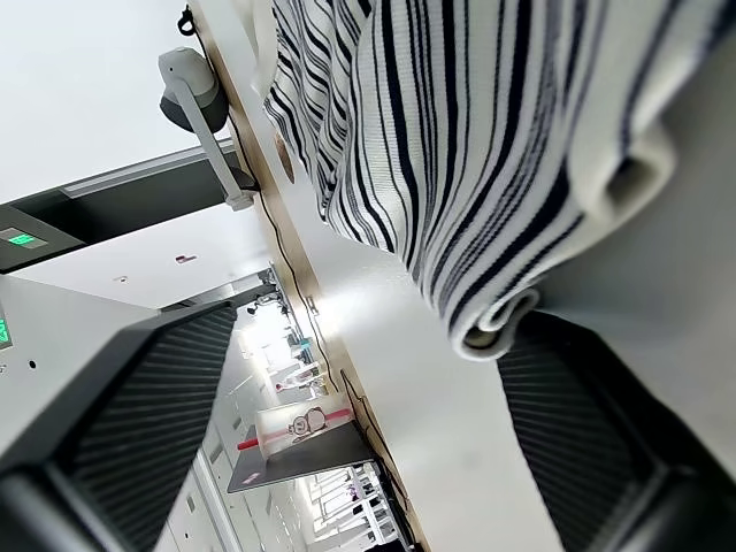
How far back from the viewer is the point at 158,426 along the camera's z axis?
0.068m

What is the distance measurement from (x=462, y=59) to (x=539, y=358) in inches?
2.35

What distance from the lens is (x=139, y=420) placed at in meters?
0.063

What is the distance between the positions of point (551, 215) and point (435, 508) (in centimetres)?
28.9

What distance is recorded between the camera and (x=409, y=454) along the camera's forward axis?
29.1cm

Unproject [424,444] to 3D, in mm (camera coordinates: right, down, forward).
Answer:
(38, 101, 233)

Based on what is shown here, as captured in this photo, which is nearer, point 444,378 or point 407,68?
point 407,68

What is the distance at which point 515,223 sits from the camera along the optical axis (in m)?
0.067

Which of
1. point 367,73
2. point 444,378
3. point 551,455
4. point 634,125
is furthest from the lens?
point 444,378

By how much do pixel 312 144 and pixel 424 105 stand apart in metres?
0.106

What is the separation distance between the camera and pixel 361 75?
9.3 centimetres

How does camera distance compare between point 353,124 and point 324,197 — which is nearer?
point 353,124

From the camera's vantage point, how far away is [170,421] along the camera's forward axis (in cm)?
7.2

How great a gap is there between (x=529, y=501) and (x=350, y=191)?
0.127 meters

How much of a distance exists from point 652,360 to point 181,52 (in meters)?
0.721

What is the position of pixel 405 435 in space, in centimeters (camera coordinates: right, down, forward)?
(2.9, 11.2, 27.6)

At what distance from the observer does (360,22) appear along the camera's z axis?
10.4 centimetres

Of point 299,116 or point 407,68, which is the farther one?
point 299,116

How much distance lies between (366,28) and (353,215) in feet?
0.179

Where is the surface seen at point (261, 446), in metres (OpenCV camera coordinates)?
(-0.189, 0.268, 0.613)

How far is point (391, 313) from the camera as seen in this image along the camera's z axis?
188 mm

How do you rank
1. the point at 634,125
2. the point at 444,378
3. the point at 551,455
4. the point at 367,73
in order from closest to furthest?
the point at 634,125 < the point at 551,455 < the point at 367,73 < the point at 444,378

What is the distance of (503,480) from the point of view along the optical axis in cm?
13.8
